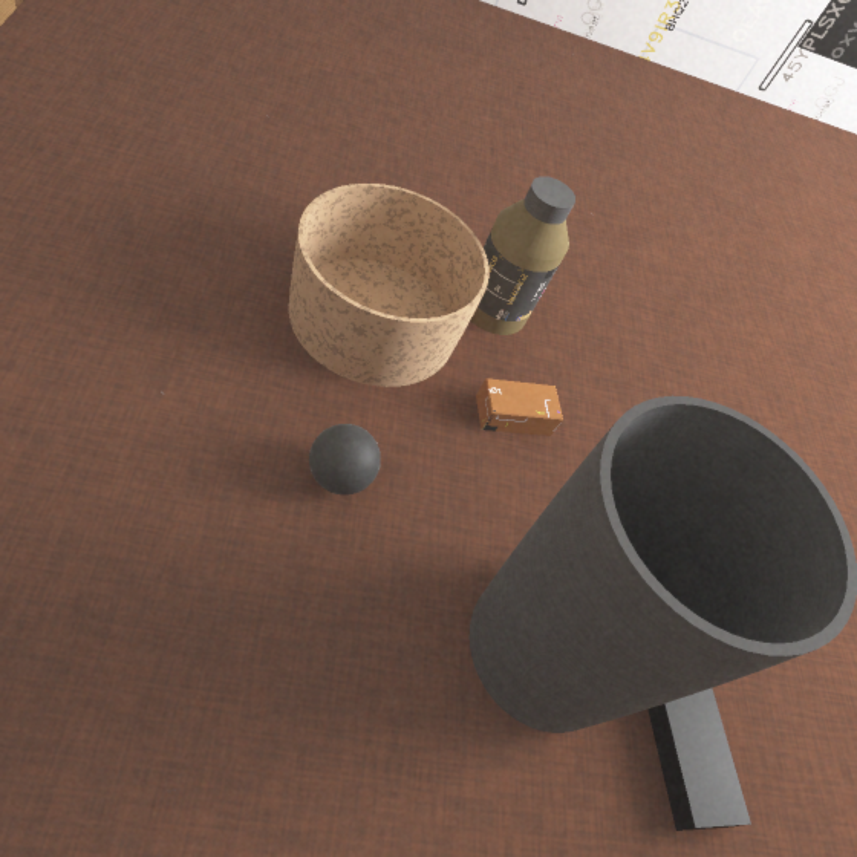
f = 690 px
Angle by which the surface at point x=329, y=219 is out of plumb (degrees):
1°
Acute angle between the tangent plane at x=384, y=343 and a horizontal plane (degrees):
89°
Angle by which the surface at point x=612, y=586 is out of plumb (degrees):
1°
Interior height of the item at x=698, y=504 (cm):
16 centimeters
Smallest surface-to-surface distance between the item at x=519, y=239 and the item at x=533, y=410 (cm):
6 centimeters
